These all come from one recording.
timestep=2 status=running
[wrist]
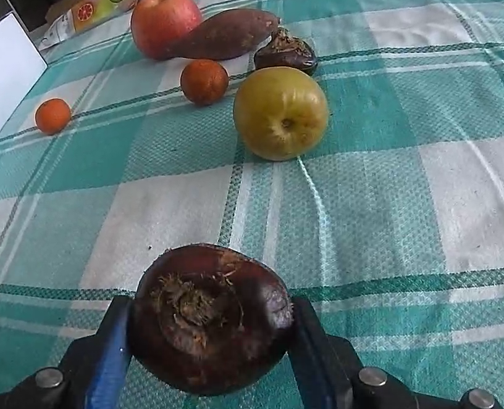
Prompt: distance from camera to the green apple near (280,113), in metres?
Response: 0.175 meters

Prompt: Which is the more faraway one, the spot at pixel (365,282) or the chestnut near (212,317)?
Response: the spot at pixel (365,282)

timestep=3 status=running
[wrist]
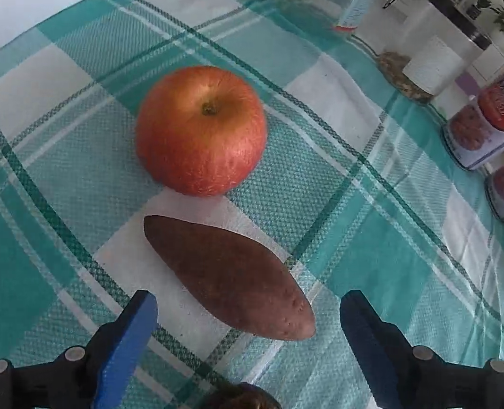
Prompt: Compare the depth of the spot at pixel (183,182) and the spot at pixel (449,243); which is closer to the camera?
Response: the spot at pixel (183,182)

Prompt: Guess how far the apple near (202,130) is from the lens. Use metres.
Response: 0.118 meters

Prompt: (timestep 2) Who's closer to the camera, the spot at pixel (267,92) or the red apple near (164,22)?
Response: the spot at pixel (267,92)

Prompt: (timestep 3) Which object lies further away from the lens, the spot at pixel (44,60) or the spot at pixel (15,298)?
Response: the spot at pixel (44,60)

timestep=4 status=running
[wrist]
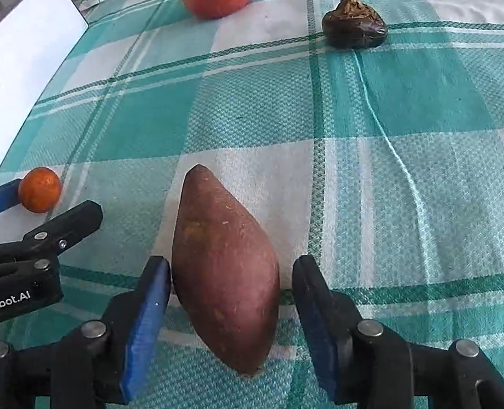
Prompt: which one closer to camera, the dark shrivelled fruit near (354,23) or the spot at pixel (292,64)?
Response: the dark shrivelled fruit near (354,23)

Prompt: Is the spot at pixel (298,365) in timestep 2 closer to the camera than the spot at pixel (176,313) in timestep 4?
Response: yes

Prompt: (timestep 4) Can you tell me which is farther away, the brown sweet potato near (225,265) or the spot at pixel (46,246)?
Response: the spot at pixel (46,246)

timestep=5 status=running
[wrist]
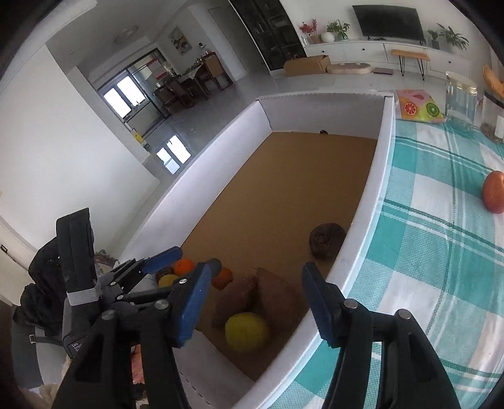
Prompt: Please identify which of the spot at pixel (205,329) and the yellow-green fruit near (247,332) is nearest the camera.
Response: the yellow-green fruit near (247,332)

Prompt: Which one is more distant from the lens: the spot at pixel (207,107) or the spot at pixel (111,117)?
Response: the spot at pixel (207,107)

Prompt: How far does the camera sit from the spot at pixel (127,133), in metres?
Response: 2.225 meters

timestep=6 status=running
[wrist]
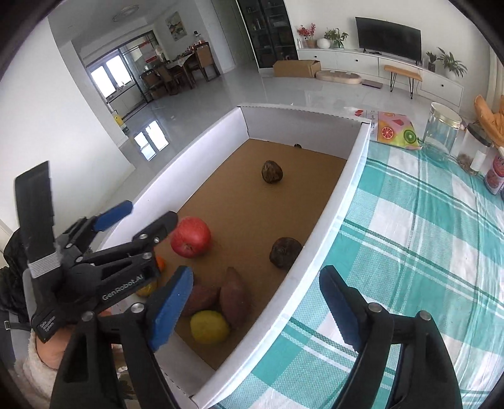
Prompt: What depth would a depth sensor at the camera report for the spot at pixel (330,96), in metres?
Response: 1.608 meters

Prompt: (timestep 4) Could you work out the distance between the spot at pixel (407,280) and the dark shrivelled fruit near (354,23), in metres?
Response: 0.146 meters

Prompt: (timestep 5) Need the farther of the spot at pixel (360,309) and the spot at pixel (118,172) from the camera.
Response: the spot at pixel (118,172)

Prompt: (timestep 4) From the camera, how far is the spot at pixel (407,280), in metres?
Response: 0.120 meters

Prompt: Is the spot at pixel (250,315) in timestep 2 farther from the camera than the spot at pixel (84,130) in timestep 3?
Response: no

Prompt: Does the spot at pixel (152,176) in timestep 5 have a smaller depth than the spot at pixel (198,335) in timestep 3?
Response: no

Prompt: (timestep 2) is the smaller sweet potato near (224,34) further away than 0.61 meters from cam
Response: no

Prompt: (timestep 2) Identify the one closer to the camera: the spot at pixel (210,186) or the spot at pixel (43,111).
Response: the spot at pixel (210,186)

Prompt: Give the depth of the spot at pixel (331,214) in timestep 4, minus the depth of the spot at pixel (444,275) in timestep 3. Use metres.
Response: -0.048 meters

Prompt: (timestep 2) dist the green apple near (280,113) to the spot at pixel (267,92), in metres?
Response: 0.012 meters

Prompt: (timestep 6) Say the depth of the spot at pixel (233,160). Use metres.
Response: 0.437 meters

